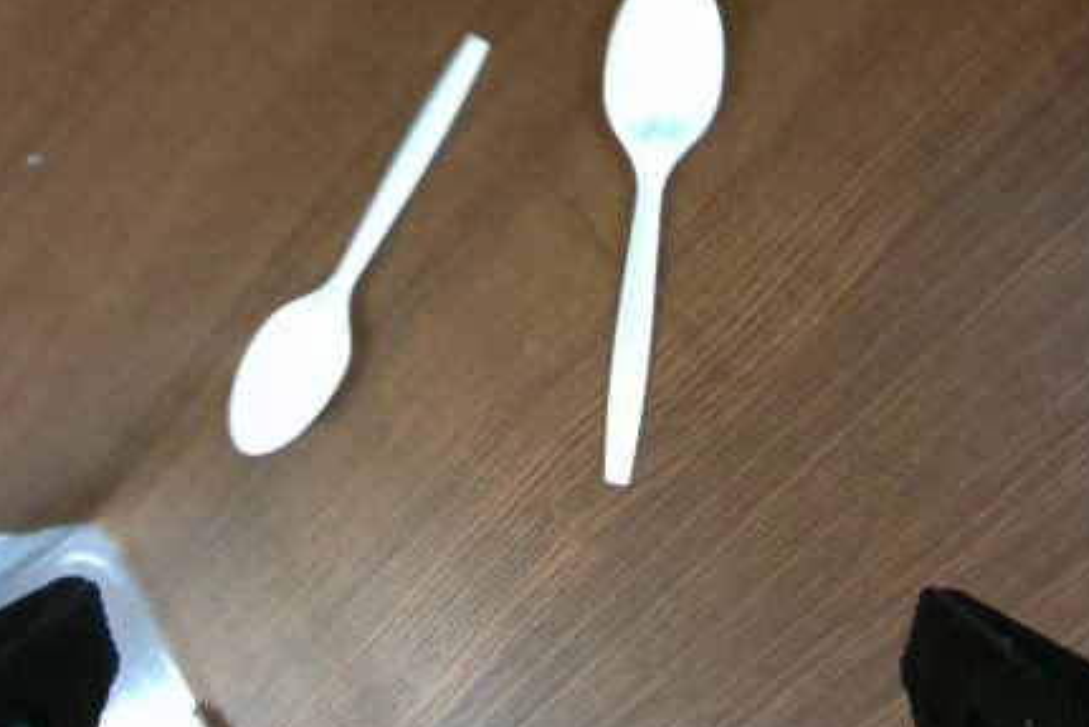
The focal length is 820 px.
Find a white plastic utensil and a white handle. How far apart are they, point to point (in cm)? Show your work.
White plastic utensil: pixel (297, 358), depth ≈ 30.0 cm
White handle: pixel (409, 163), depth ≈ 29.8 cm
Offset across the image ≈ 8.2 cm
Depth offset = 30.0 − 29.8 = 0.2 cm
Total distance = √(offset across the image² + depth offset²) = √(8.2² + 0.2²) = 8.2 cm
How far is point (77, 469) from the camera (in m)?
0.335
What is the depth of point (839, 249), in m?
0.255
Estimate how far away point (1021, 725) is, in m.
0.074
